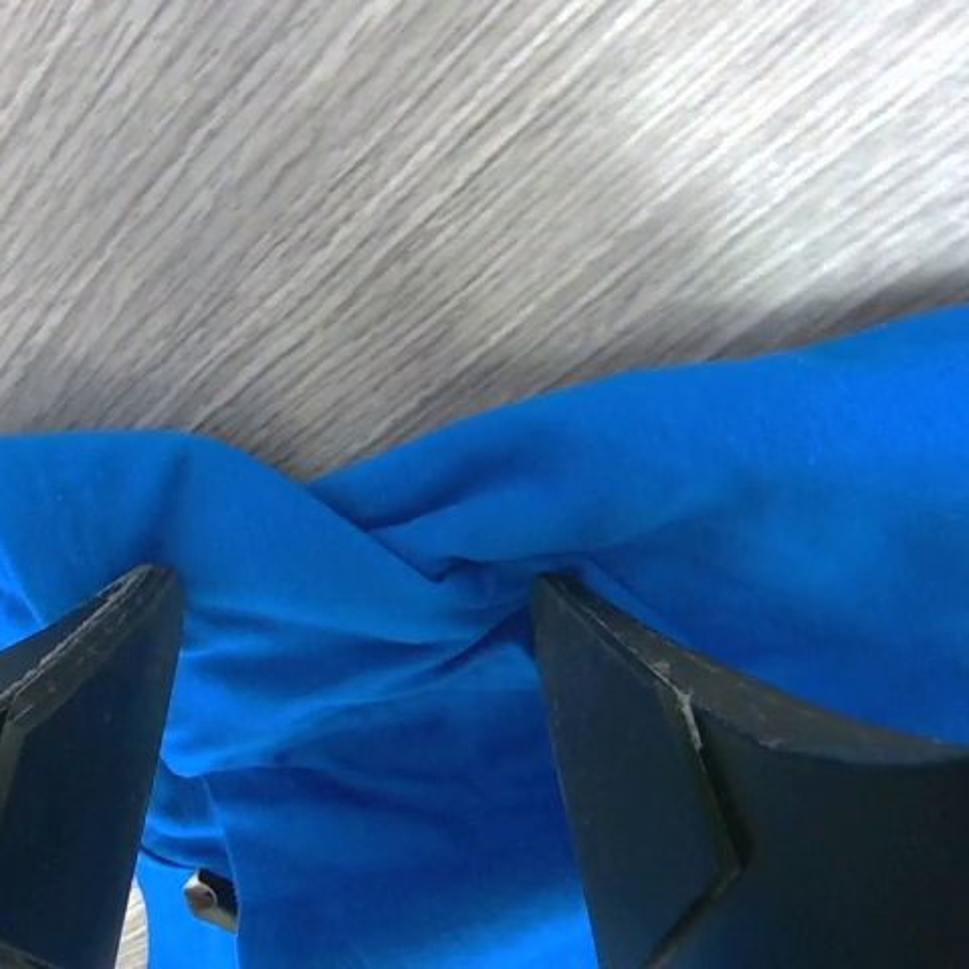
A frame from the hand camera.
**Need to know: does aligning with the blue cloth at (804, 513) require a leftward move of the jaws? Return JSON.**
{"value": false}

